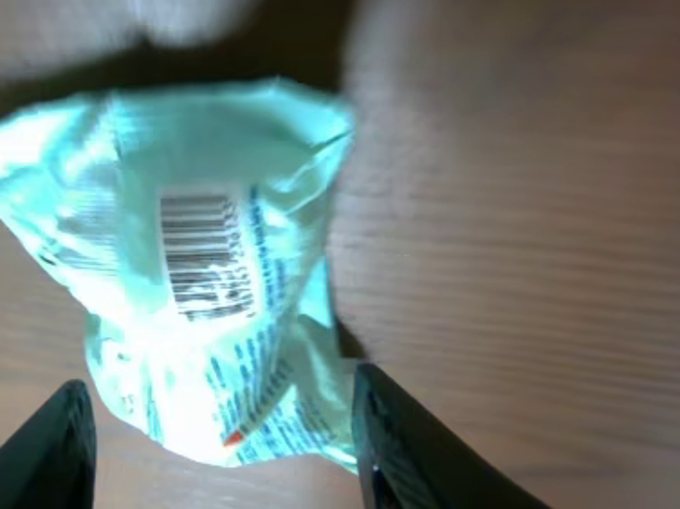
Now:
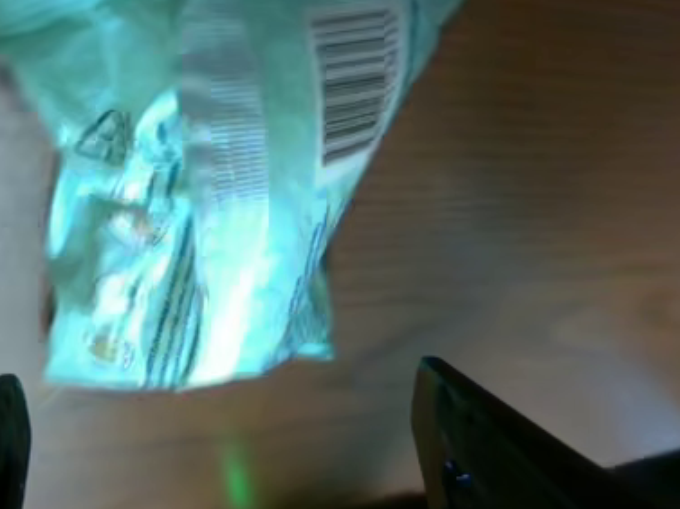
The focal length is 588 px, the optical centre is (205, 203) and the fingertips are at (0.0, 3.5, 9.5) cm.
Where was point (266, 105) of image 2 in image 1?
[123, 265]
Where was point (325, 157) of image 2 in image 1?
[186, 315]
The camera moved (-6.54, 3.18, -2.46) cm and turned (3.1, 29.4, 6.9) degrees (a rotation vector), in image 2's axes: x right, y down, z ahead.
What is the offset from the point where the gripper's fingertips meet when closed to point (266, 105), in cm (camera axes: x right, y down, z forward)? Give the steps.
In image 1: (123, 265)
Lens distortion: small
With the camera's turn undone = (123, 265) rotated by (-3.1, -29.4, -6.9) degrees = (-232, 351)
Shift in x = -232 - 266 = -498 px
Pixels from centre = -232 - 205 = -437 px
Depth = (focal length * move right - pixels from centre * move ahead) / shift = (588 * (-6.54) - (-437) * (-2.46)) / (-498) = (-3845.52 - 1075.02) / (-498) = -4920.54 / (-498) = 9.9 cm
Right of the camera = (x - centre x) * depth / focal length = (266 - 205) * 9.9 / 588 = 1.0 cm
Down from the camera = (y - centre y) * depth / focal length = (105 - 203) * 9.9 / 588 = -1.7 cm
From the fingertips = (right, down, depth) - fingertips = (1.0, -1.7, 9.9) - (0.0, 3.5, 9.5) = (1.0, -5.2, 0.4) cm
Would closing now pinch that exact spot? no
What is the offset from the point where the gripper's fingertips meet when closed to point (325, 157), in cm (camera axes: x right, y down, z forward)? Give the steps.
In image 1: (186, 315)
Lens distortion: small
With the camera's turn undone = (186, 315) rotated by (-3.1, -29.4, -6.9) degrees = (-134, 392)
Shift in x = -134 - 325 = -459 px
Pixels from centre = -134 - 205 = -339 px
Depth = (focal length * move right - pixels from centre * move ahead) / shift = (588 * (-6.54) - (-339) * (-2.46)) / (-459) = (-3845.52 - 833.94) / (-459) = -4679.46 / (-459) = 10.2 cm
Right of the camera = (x - centre x) * depth / focal length = (325 - 205) * 10.2 / 588 = 2.1 cm
Down from the camera = (y - centre y) * depth / focal length = (157 - 203) * 10.2 / 588 = -0.8 cm
From the fingertips = (right, down, depth) - fingertips = (2.1, -0.8, 10.2) - (0.0, 3.5, 9.5) = (2.1, -4.3, 0.7) cm
Would closing now pinch that exact spot? no
